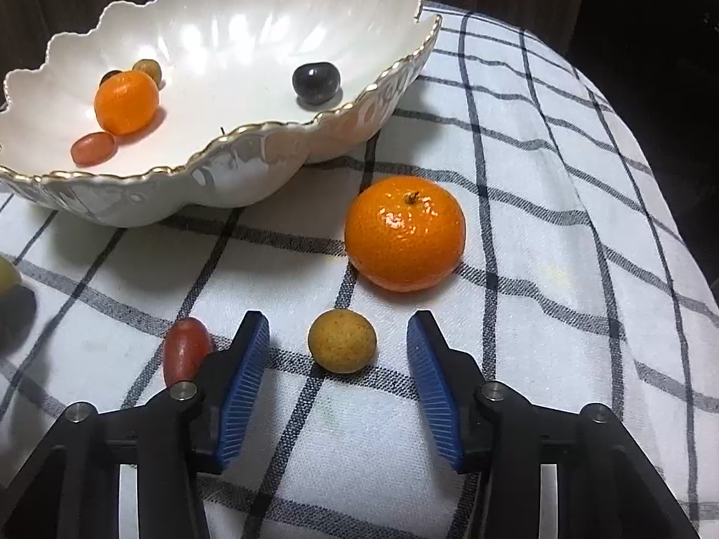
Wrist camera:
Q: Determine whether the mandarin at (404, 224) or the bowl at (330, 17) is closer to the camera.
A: the mandarin
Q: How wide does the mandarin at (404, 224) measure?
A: 4.4 cm
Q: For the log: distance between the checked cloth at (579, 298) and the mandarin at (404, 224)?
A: 8.5 cm
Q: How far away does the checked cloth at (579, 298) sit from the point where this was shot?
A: 13.1 cm
